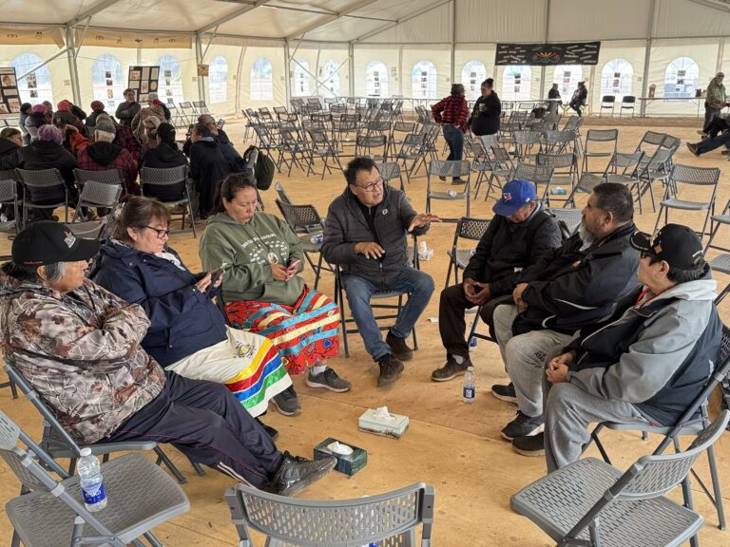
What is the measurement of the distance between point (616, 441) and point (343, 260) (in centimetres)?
182

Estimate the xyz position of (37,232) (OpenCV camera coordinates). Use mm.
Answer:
(-1117, -141, 2293)

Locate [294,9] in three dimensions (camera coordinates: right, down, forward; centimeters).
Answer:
(-192, -722, 1785)

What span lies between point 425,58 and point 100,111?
15344 mm

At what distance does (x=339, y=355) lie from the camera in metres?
4.20

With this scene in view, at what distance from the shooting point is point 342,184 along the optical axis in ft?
32.7

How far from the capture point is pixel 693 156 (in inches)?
499

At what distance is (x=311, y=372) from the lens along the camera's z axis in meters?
3.74

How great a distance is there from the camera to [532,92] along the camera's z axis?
22.2 meters

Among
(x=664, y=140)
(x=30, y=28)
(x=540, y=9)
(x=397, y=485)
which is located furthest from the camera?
(x=540, y=9)

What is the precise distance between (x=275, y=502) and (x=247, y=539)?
22 cm

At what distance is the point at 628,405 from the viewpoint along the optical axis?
243cm

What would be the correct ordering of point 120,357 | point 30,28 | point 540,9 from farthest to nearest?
1. point 540,9
2. point 30,28
3. point 120,357

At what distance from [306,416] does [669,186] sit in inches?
247

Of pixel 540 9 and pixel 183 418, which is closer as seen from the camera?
pixel 183 418

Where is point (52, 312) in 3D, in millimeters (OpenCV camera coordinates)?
(-1032, 131, 2218)

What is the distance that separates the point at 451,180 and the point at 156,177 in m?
4.61

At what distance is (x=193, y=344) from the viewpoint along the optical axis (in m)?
2.92

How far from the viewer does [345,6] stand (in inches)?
761

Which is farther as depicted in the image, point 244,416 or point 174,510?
point 244,416

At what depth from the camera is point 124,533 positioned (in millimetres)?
1947

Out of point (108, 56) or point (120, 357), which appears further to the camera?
point (108, 56)

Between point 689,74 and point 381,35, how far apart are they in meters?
10.7
